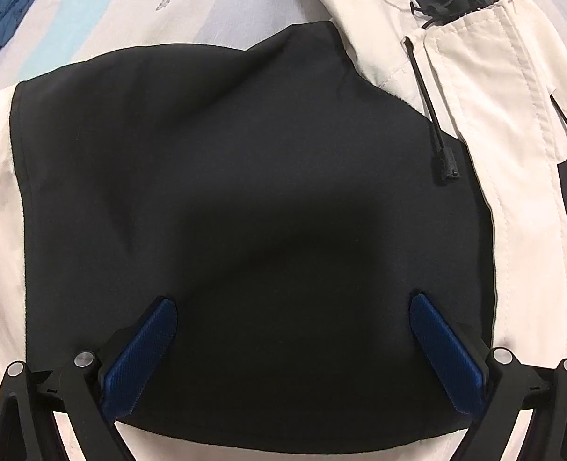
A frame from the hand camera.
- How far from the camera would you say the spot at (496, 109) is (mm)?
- 102 mm
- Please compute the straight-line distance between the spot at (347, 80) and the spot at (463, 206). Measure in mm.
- 79 mm
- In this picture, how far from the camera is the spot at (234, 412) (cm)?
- 10.0 cm
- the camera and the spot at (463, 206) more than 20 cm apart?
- no
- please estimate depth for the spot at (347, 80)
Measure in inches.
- 4.8 in
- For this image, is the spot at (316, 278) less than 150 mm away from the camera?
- yes
